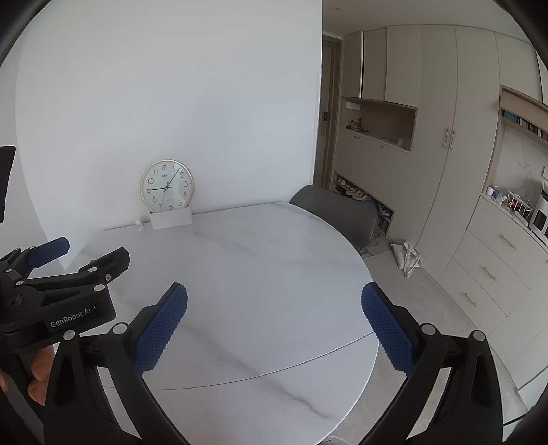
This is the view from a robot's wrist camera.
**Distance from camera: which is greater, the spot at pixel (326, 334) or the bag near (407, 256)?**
That would be the bag near (407, 256).

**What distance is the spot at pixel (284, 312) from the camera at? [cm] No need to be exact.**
55 cm from the camera.

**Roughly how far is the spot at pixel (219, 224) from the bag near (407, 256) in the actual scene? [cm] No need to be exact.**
Estimated: 171 cm.

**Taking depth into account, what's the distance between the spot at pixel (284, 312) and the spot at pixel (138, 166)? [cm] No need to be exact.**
About 82 cm apart.

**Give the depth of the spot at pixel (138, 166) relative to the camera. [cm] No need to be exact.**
Depth: 76 cm.

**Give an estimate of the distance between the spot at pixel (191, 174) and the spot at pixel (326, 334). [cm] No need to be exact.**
Roughly 80 cm.

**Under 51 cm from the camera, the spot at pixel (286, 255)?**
No

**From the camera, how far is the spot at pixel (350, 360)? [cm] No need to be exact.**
About 42 cm.

